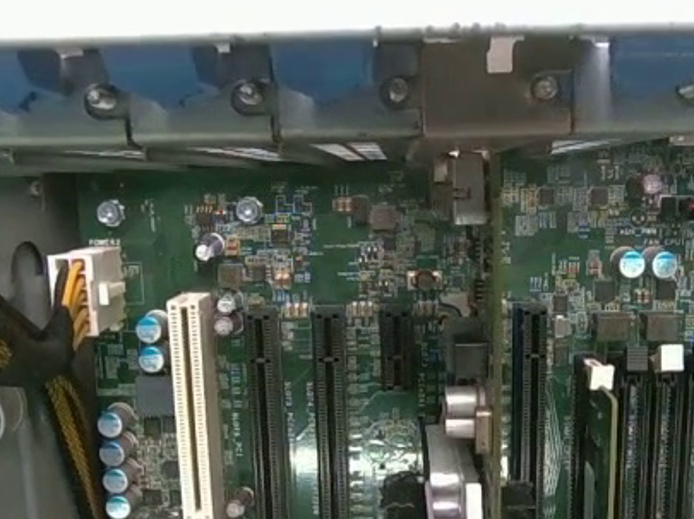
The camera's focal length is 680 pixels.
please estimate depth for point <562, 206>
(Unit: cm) It's 20.0 cm away.
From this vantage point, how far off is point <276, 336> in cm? Roughly 20.7 cm from the viewpoint.
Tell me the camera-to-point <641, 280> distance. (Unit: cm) The depth is 19.9 cm.
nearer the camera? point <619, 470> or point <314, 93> Point <314, 93>, by the look of it.
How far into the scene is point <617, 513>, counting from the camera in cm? The camera is 20.4 cm from point <617, 513>.
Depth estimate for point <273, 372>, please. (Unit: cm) Depth: 20.7 cm.
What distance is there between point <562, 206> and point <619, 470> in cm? 8.5 cm or so.
